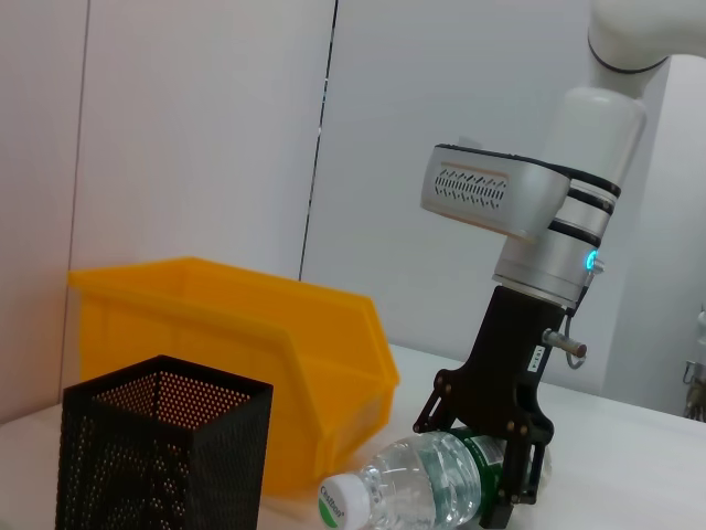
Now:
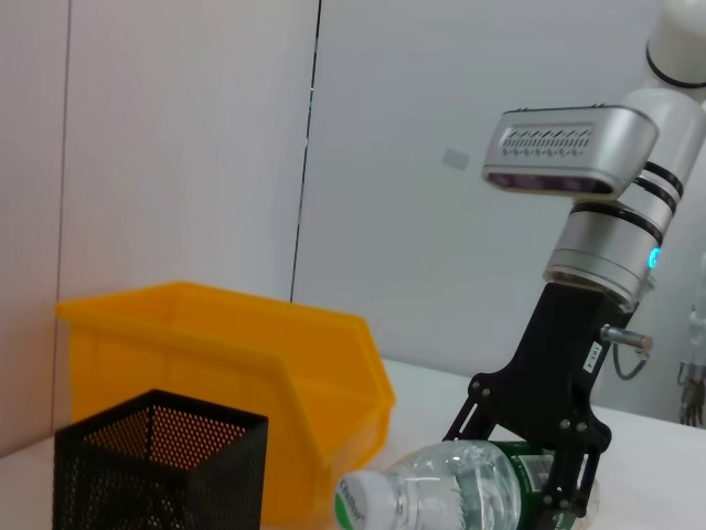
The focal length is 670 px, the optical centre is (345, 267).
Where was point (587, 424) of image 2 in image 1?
moved
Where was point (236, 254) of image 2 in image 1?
[246, 233]
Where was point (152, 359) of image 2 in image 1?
[161, 328]
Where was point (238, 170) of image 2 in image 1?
[251, 149]
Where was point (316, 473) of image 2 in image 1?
[317, 444]
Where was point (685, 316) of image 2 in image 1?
[691, 315]
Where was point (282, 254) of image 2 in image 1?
[292, 235]
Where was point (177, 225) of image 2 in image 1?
[188, 201]
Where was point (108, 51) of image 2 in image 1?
[126, 24]
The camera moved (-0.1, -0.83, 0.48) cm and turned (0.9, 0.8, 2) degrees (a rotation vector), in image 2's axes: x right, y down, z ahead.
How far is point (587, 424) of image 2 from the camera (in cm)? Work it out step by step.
Same point in image 1: it moved, so can't triangulate
Estimated depth ≈ 34.8 cm
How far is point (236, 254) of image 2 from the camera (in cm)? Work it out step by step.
Same point in image 1: (246, 233)
Lens distortion: small
With the camera's turn undone = (246, 233) rotated by (-0.9, -0.8, -2) degrees = (236, 247)
Parallax in y = 247 - 254 = -7 px, too small to triangulate
Estimated depth ≈ 77.3 cm
